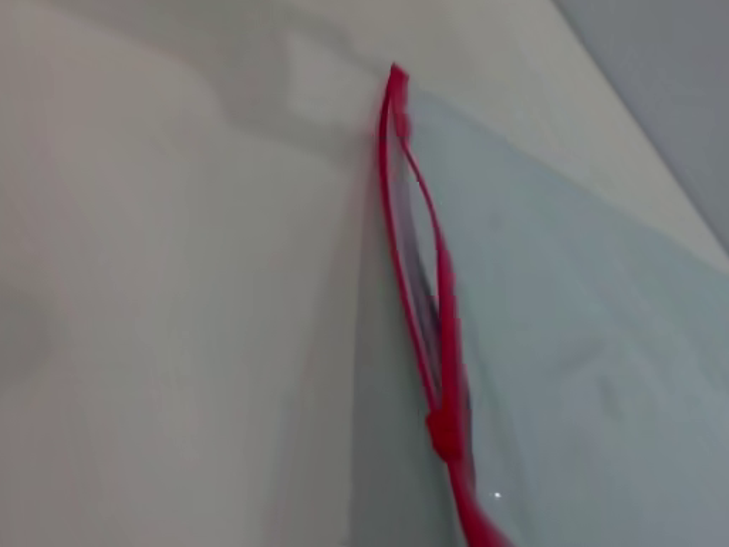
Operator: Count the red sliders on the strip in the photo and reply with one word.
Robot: One
Operator: depth from camera for point <563, 301>
No need to be exact. Tell me briefly.
Robot: 36 centimetres, roughly.
Operator: dist the zipper near <415, 253> to the small red slider near <445, 431>? No need to be exact. Tell me briefly.
Robot: roughly 8 centimetres
Operator: Measure the straight-line distance from point <563, 301> to point <152, 303>. No need to be exact. Tell me briefly.
Robot: ~17 centimetres
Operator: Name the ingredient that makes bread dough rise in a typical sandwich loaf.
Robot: Yeast
Operator: distance from point <638, 220> to point <286, 83>? No need to be exact. Tell me briefly.
Robot: Roughly 19 centimetres in a straight line.
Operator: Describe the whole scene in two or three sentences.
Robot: A translucent, pale pouch with a red zip-like edge lies on a light, off-white surface. The red edge is parted near its upper end, leaving a narrow gap. A grey area fills the top right corner, and soft shadows fall across the surface.
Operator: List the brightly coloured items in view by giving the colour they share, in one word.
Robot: Red
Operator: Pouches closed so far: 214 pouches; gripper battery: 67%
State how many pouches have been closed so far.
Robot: 214 pouches
